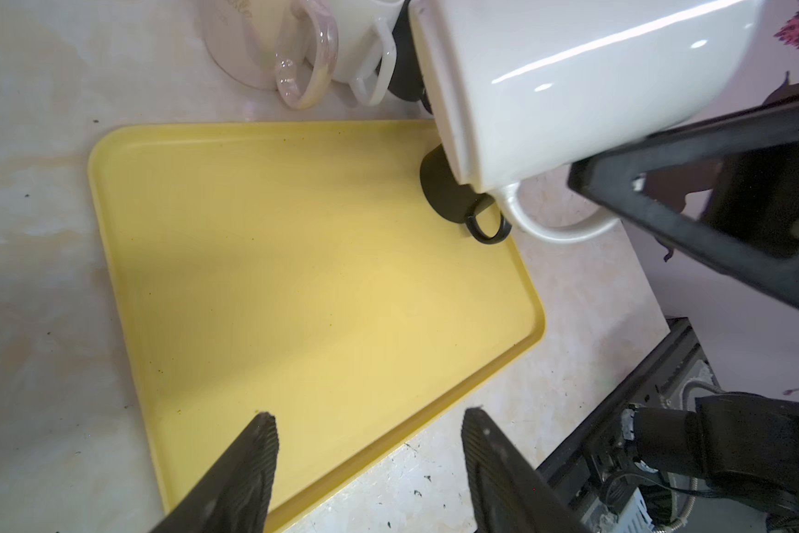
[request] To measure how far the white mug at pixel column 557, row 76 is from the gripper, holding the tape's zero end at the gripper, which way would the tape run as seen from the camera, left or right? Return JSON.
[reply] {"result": "right"}
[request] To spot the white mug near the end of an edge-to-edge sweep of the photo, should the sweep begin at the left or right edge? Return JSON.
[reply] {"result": "left"}
